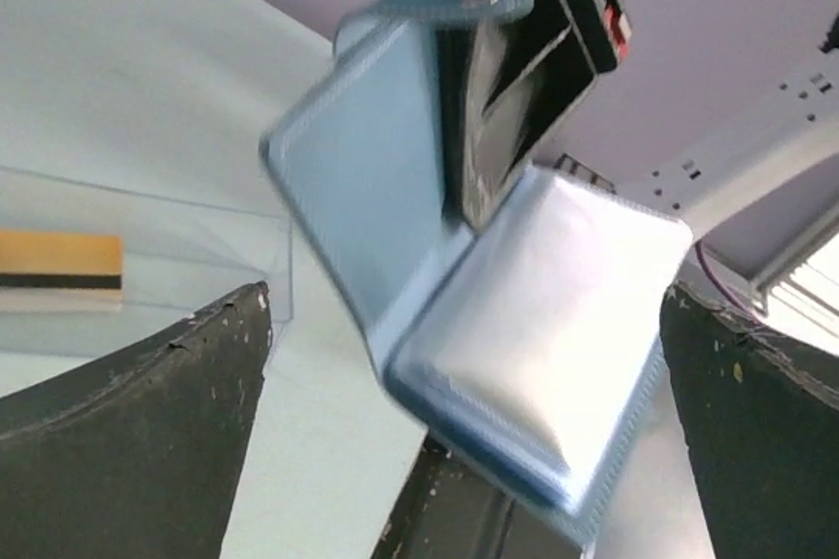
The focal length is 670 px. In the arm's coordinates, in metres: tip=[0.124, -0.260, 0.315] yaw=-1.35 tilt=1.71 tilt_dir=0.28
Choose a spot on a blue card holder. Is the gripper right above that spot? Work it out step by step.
Blue card holder: at (505, 315)
Going straight down, the gripper lands: below the image
Error right in the image ≈ 0.028 m
Error up in the image ≈ 0.031 m
Image right, in the arm's axes = (cos(yaw), sin(yaw)) = (cos(-1.35), sin(-1.35)) = (0.219, -0.976)
Image up, in the arm's axes = (-sin(yaw), cos(yaw)) = (0.976, 0.219)
Move = error right * image right + error up * image up = 0.028 * (0.219, -0.976) + 0.031 * (0.976, 0.219) = (0.036, -0.021) m
Goal = tip + move = (0.124, -0.260) + (0.036, -0.021) = (0.160, -0.281) m
Length of the move = sqrt(0.036^2 + (-0.021)^2) = 0.042 m
Lined up (within 0.02 m)? 0.042 >= 0.02, so no
